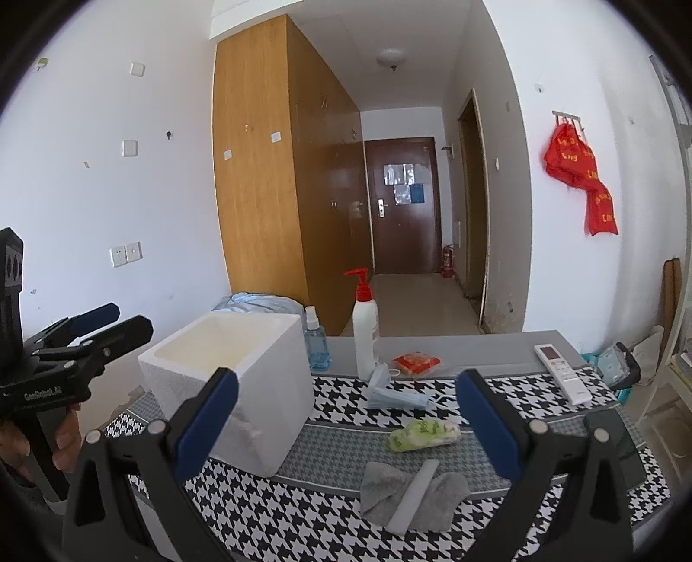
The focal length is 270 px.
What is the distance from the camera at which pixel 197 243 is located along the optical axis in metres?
1.391

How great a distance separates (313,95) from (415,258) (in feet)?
9.064

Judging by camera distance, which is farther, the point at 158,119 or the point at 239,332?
the point at 158,119

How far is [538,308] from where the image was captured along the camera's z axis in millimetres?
1169

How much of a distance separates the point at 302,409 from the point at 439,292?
291.9 cm

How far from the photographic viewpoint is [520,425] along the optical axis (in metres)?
0.064

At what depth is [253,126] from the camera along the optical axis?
1310 millimetres

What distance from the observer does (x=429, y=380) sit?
1.429 feet

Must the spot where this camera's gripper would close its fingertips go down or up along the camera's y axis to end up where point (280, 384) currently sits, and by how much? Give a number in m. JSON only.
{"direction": "down", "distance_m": 0.074}

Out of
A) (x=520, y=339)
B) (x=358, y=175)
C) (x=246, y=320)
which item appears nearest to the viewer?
(x=246, y=320)

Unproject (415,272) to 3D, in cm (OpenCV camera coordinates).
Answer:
(104.5, -32.6, 390.3)

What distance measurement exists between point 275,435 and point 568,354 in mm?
581

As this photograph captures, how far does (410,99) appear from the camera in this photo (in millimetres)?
2816

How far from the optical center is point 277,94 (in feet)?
3.970

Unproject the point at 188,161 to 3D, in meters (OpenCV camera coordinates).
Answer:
(-0.937, -0.787, 1.222)

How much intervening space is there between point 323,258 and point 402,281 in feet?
6.413

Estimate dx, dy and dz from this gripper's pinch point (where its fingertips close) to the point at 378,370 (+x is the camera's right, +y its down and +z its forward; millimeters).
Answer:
(53, 93, 309)

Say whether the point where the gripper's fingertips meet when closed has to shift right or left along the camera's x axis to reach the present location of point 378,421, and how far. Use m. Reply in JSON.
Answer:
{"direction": "right", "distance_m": 0.046}

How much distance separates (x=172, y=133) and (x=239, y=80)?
23.19 inches

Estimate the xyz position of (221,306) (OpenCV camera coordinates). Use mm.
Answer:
(-802, 77, 1565)

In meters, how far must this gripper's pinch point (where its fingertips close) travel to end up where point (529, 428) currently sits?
0.089

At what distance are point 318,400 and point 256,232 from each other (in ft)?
4.415

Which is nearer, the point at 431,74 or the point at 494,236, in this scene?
the point at 494,236

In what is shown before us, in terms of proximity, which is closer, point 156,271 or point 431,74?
point 156,271

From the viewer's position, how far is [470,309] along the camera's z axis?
248.1 cm

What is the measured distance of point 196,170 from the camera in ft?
4.269

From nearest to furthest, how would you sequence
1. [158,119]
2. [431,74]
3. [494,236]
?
[158,119]
[494,236]
[431,74]
